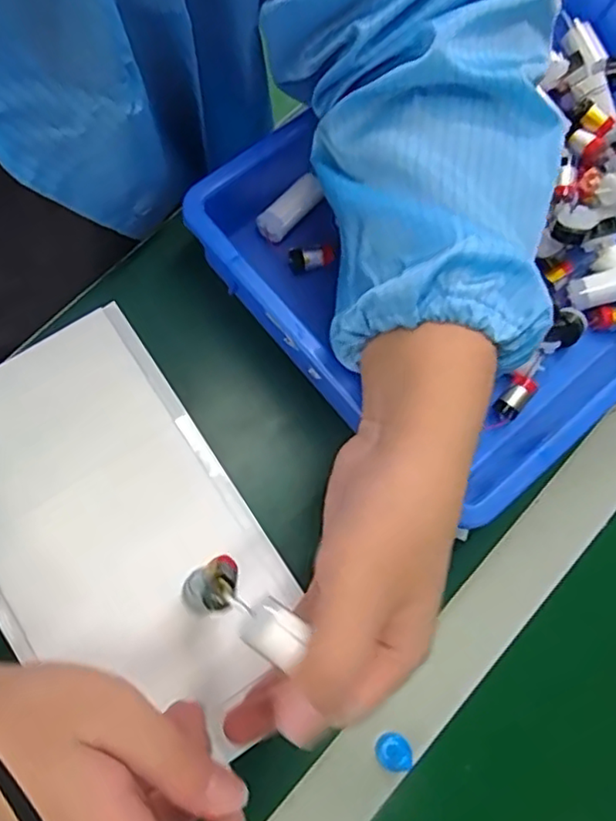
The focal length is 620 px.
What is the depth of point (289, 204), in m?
0.39
